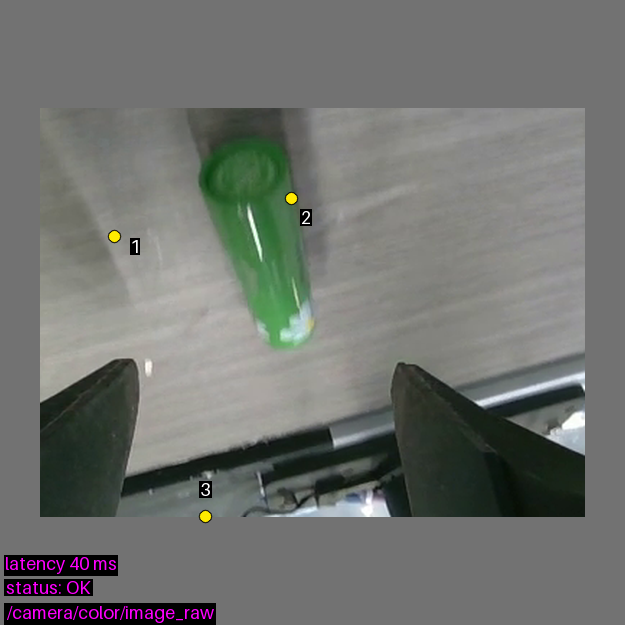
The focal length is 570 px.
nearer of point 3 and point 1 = point 1
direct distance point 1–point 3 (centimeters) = 26
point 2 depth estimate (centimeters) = 12
